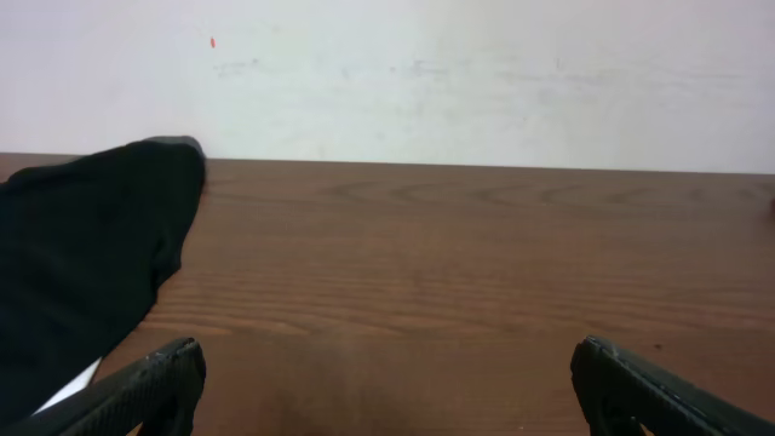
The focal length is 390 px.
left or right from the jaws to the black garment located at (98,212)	left
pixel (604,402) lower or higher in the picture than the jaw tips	lower
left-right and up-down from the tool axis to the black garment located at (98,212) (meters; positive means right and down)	(-0.307, 0.102)
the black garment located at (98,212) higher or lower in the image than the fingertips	higher
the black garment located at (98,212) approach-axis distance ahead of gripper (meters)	0.298
